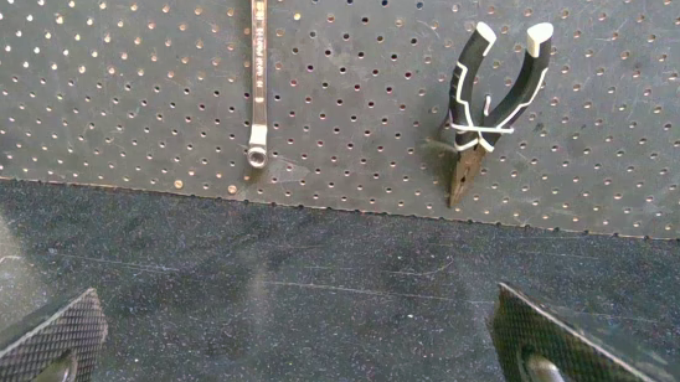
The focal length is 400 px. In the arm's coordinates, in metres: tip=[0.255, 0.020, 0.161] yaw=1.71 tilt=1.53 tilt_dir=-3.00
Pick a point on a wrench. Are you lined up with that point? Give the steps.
Wrench: at (258, 56)
Going straight down, the gripper lands: below the picture
Error right in the picture ≈ -0.039 m
Error up in the picture ≈ 0.251 m
Picture right, in the arm's axes = (cos(yaw), sin(yaw)) = (cos(1.71), sin(1.71)) = (-0.139, 0.990)
Picture up, in the arm's axes = (-sin(yaw), cos(yaw)) = (-0.990, -0.139)
Move = error right × picture right + error up × picture up = -0.039 × (-0.139, 0.990) + 0.251 × (-0.990, -0.139) = (-0.243, -0.073) m
New position = tip + move = (0.255, 0.020) + (-0.243, -0.073) = (0.012, -0.053) m
Length of the move = √((-0.243)² + (-0.073)²) = 0.254 m
Lined up (within 0.02 m)? 0.254 ≥ 0.02, so no
